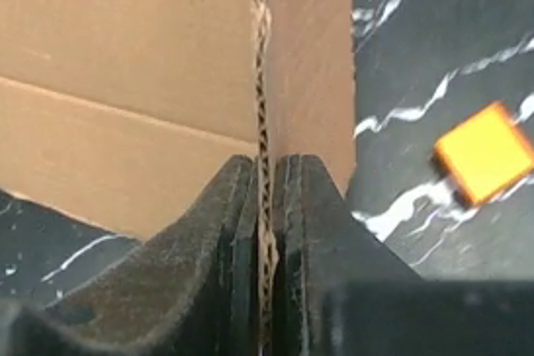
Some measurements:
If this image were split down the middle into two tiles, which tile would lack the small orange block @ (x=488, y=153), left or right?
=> left
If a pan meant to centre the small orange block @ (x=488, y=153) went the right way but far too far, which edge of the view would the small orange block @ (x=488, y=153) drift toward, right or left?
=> left
